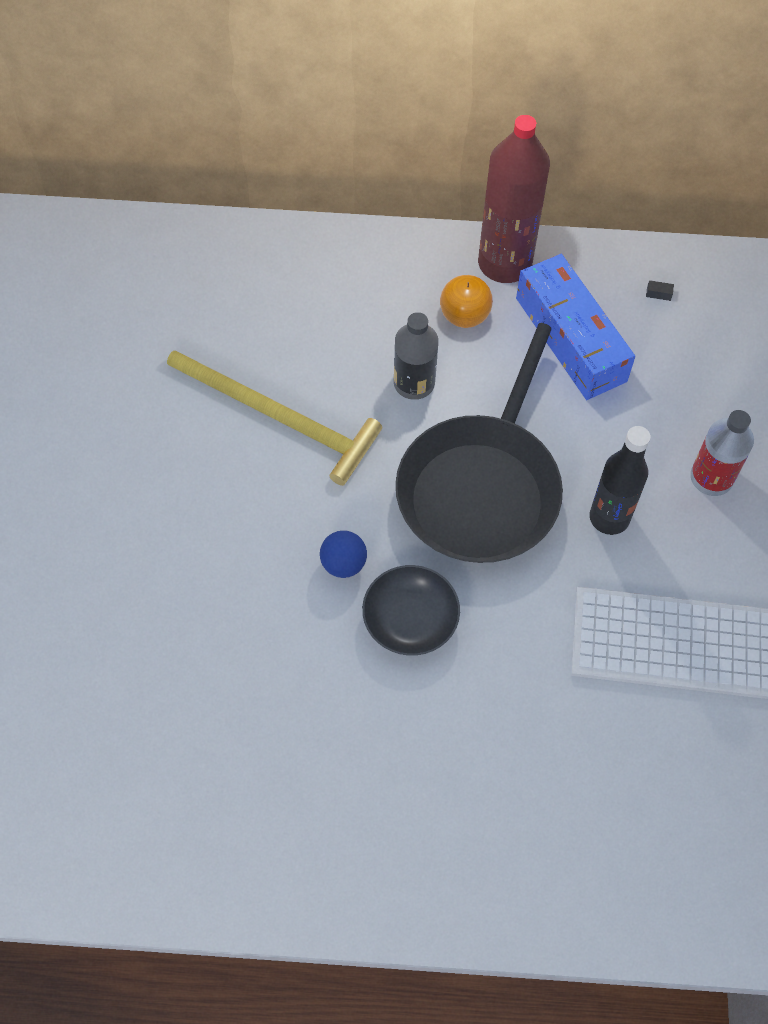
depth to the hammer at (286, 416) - 197cm.
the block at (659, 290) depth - 209cm.
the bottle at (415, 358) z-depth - 192cm.
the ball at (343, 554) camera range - 183cm.
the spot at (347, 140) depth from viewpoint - 222cm.
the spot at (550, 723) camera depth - 179cm.
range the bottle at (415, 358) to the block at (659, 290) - 45cm.
